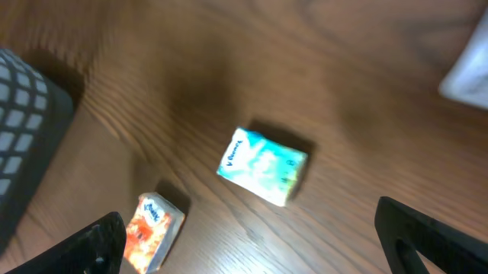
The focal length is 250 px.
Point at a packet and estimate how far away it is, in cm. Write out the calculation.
Location: (261, 164)
Edges: (227, 148), (297, 182)
Apparent span = sqrt((297 - 227)^2 + (182 - 148)^2) = 78 px
Real span: about 7.2 cm
Depth = focal length * real span / apparent span = 250 * 7.2 / 78 = 23.1 cm
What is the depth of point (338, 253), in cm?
21.9
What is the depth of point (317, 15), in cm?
26.1
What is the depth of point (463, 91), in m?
0.191
